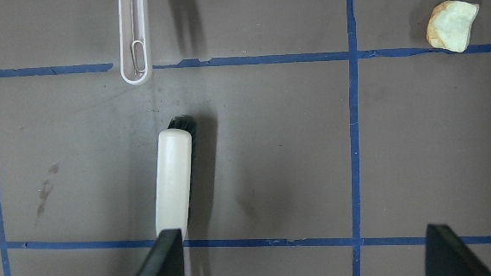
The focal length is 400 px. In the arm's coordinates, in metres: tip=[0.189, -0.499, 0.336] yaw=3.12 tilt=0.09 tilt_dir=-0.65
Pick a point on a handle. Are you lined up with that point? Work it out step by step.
Handle: pixel (135, 52)
Spot straight below the gripper: (302, 122)
Gap right in the picture ≈ -0.177 m
Gap up in the picture ≈ 0.088 m
Picture right, in the arm's axes = (cos(yaw), sin(yaw)) = (cos(3.12), sin(3.12)) = (-1.000, 0.022)
Picture up, in the arm's axes = (-sin(yaw), cos(yaw)) = (-0.022, -1.000)
Move = gap right × picture right + gap up × picture up = -0.177 × (-1.000, 0.022) + 0.088 × (-0.022, -1.000) = (0.175, -0.092) m
Goal = tip + move = (0.189, -0.499) + (0.175, -0.092) = (0.364, -0.591) m
Distance to move = √(0.175² + (-0.092)²) = 0.198 m
Lined up (within 0.02 m)? 0.198 ≥ 0.02, so no
